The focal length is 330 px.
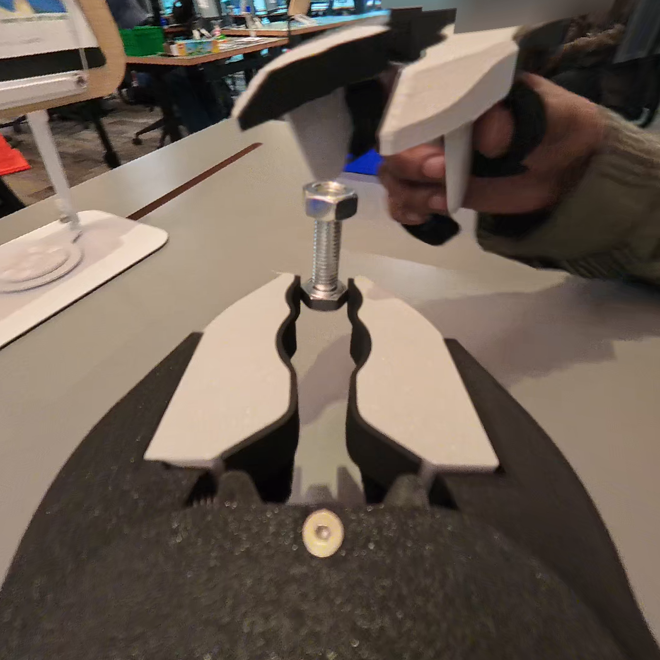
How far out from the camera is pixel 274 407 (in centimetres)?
7.5

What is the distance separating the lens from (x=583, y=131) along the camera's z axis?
0.554 ft

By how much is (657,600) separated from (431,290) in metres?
0.23

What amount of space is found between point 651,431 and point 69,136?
14.640 ft

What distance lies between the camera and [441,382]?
8.2 cm

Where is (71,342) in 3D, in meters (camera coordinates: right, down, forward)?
(-0.213, 0.009, 0.275)

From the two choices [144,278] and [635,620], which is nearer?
[635,620]

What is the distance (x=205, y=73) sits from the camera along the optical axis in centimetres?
196.1

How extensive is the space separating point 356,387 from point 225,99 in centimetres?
380.2

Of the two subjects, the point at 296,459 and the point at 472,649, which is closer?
the point at 472,649

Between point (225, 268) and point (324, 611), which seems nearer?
point (324, 611)

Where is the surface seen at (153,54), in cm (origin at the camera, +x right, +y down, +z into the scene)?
(-109.4, -171.6, 193.1)

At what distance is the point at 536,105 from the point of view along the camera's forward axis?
0.415ft

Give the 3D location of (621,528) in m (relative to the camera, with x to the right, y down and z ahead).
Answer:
(0.150, 0.101, 0.182)

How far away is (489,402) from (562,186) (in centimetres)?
18.4

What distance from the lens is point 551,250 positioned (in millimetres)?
224

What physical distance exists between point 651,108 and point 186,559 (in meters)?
2.25

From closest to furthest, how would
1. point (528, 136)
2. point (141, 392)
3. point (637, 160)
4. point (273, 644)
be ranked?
point (273, 644)
point (141, 392)
point (528, 136)
point (637, 160)

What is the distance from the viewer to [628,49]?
46.13 inches

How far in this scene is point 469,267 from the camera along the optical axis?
335 millimetres

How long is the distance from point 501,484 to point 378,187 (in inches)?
18.76

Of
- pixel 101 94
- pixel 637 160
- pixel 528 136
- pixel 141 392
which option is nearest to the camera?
pixel 141 392

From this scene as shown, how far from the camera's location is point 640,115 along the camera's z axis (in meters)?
1.41
